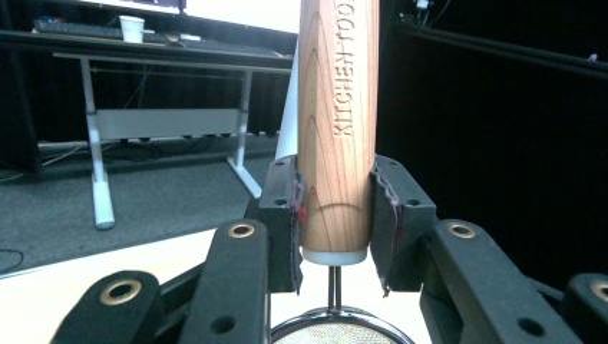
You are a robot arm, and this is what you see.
Q: Tell me the depth offset from point column 330, row 237 to point column 263, row 142.
(1) 3.76 m
(2) 2.08 m
(3) 12.25 m
(4) 6.79 m
A: 2
Q: Tell me the depth offset from point column 201, row 298 to point column 426, row 128.
(1) 5.11 m
(2) 1.24 m
(3) 2.52 m
A: 2
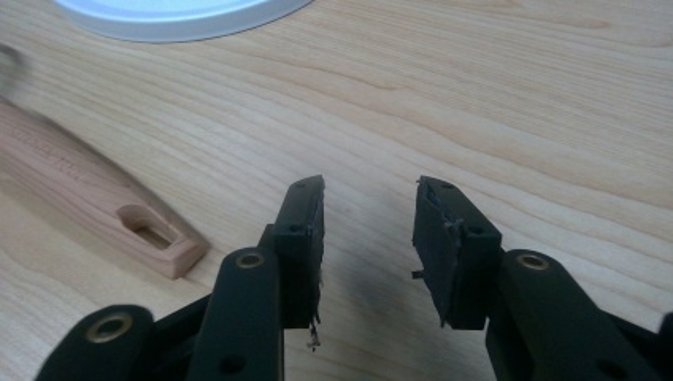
Q: Tell me the depth offset from point column 278, row 250 to point column 613, row 30.
(1) 0.06 m
(2) 0.11 m
(3) 0.21 m
A: 2
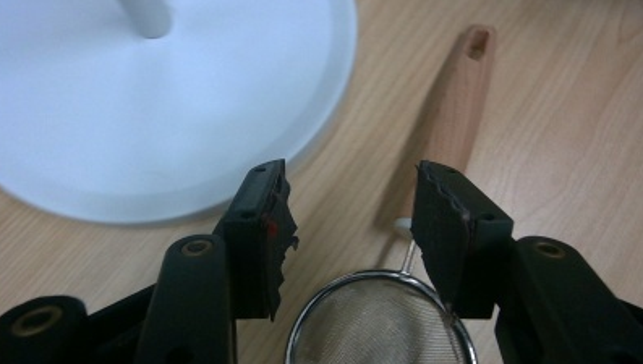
Q: Tell me the depth offset from point column 349, row 269 to point column 421, row 54.
(1) 0.03 m
(2) 0.02 m
A: 1
